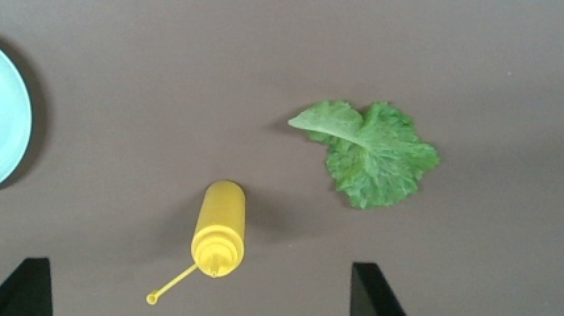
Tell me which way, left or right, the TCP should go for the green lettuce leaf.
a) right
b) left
a
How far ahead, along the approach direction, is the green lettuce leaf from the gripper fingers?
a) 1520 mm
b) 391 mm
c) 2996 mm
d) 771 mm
b
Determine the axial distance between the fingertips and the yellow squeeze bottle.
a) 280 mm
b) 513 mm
a
